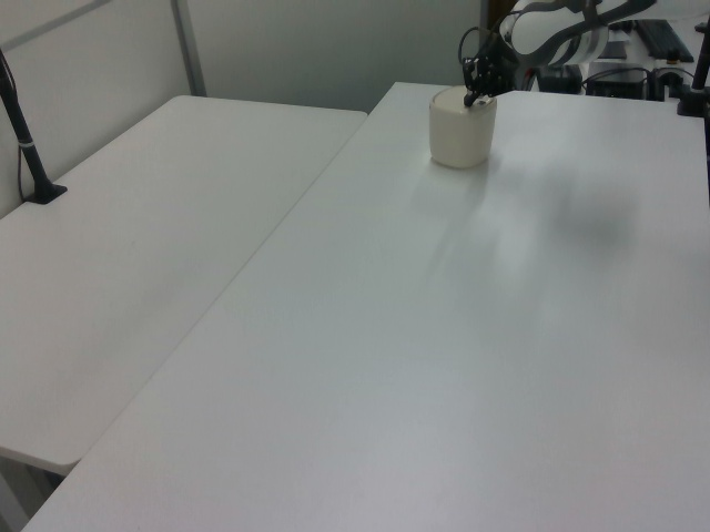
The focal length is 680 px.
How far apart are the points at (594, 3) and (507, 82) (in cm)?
35.7
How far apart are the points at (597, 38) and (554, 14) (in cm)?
11.7
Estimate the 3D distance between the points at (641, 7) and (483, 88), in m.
0.431
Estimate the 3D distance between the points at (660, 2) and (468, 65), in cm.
42.4
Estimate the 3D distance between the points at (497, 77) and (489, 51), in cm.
6.0
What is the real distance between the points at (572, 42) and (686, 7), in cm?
18.5
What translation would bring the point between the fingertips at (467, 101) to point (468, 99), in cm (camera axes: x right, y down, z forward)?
-0.1, 0.0, -2.0
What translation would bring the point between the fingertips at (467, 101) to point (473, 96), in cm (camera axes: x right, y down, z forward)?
0.7, -0.3, -2.6
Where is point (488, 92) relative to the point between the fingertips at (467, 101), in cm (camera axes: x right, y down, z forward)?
3.7, -0.9, -3.9
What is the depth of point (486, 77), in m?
1.347
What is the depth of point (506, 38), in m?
1.243
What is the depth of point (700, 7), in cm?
96.3
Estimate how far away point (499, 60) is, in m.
1.291
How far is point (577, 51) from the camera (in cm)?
113.2
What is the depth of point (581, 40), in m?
1.122
